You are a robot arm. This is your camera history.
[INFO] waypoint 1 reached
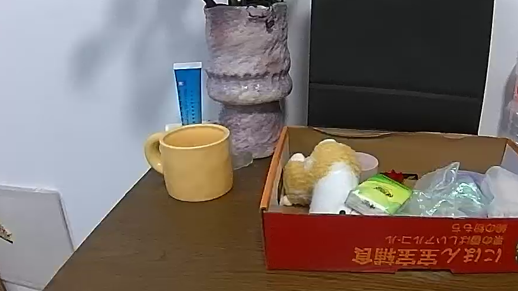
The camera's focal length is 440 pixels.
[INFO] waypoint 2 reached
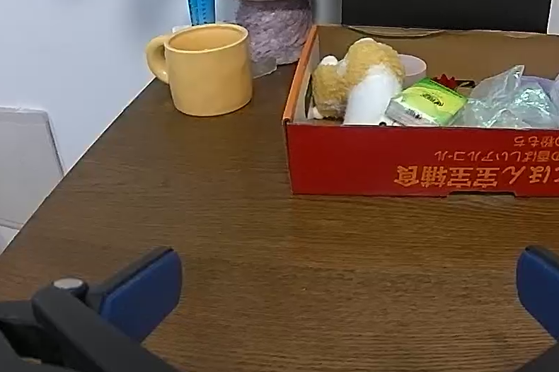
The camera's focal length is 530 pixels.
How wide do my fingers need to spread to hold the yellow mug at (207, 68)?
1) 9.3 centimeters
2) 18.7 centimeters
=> 1
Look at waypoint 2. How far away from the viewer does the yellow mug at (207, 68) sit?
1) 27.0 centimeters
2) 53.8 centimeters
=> 2
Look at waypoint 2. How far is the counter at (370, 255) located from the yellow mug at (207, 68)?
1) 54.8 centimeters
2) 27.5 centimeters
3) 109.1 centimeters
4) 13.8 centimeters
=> 2
